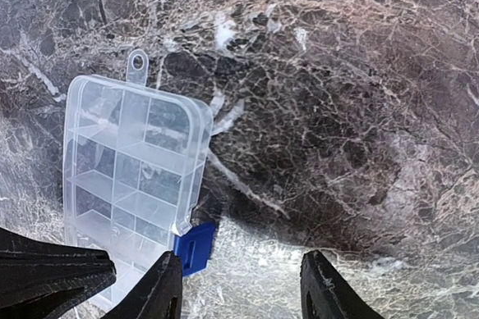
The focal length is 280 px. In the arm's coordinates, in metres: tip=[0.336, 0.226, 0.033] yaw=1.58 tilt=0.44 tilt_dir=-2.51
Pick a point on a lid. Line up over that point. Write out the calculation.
Lid: pixel (137, 138)
Going straight down, the gripper lands at: (255, 238)
Error right in the picture ~ -0.056 m
Error up in the picture ~ 0.042 m
Picture right, in the arm's axes = (cos(yaw), sin(yaw)) = (cos(1.58), sin(1.58)) = (-0.009, 1.000)
Picture up, in the arm's axes = (-sin(yaw), cos(yaw)) = (-1.000, -0.009)
Move = error right * picture right + error up * picture up = -0.056 * (-0.009, 1.000) + 0.042 * (-1.000, -0.009) = (-0.041, -0.056) m
Goal = tip + move = (0.336, 0.226) + (-0.041, -0.056) = (0.295, 0.170) m
Distance to move = sqrt((-0.041)**2 + (-0.056)**2) = 0.069 m
Lined up to begin with (within 0.02 m)? 0.069 >= 0.02, so no
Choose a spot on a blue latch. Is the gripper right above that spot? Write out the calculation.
Blue latch: pixel (192, 247)
Going straight down, the gripper lands at: (255, 238)
Error right in the picture ~ -0.024 m
Error up in the picture ~ -0.001 m
Picture right, in the arm's axes = (cos(yaw), sin(yaw)) = (cos(1.58), sin(1.58)) = (-0.009, 1.000)
Picture up, in the arm's axes = (-sin(yaw), cos(yaw)) = (-1.000, -0.009)
Move = error right * picture right + error up * picture up = -0.024 * (-0.009, 1.000) + (-0.001) * (-1.000, -0.009) = (0.001, -0.024) m
Goal = tip + move = (0.336, 0.226) + (0.001, -0.024) = (0.337, 0.202) m
Distance to move = sqrt(0.001**2 + (-0.024)**2) = 0.024 m
Lined up (within 0.02 m)? 0.024 >= 0.02, so no
